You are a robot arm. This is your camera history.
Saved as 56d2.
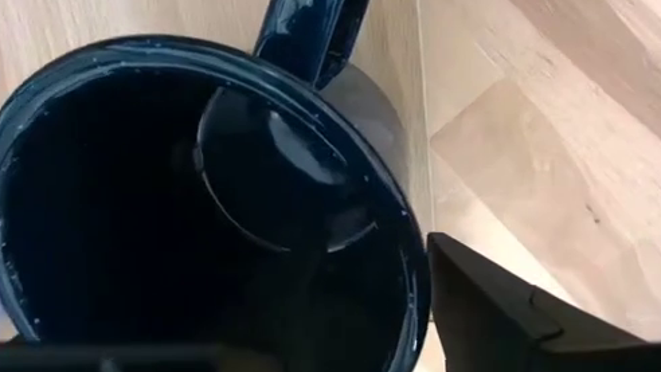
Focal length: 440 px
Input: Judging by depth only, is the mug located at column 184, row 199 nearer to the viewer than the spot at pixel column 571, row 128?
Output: Yes.
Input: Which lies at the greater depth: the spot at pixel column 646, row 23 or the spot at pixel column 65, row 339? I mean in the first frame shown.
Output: The spot at pixel column 646, row 23 lies farther out.
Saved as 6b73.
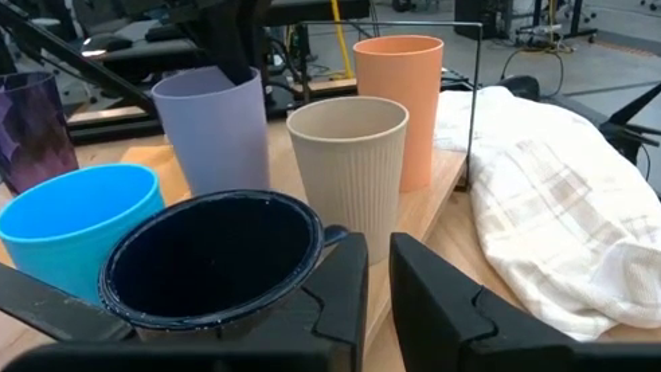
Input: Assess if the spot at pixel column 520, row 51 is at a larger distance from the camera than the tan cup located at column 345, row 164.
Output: Yes.
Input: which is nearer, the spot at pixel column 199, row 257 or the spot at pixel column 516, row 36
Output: Should be the spot at pixel column 199, row 257.
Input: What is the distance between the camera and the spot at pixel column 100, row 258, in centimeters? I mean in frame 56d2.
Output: The camera is 12.5 cm from the spot at pixel column 100, row 258.
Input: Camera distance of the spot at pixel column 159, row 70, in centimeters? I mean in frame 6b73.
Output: 108.5 cm or so.
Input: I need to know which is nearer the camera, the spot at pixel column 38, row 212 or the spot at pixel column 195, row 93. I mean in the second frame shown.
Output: The spot at pixel column 38, row 212 is closest.
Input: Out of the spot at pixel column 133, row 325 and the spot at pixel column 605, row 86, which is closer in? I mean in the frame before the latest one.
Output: Going with the spot at pixel column 133, row 325.
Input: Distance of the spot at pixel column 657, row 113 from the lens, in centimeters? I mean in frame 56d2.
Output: Roughly 18.2 cm from the viewpoint.
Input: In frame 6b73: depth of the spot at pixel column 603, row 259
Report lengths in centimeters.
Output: About 31.2 cm.
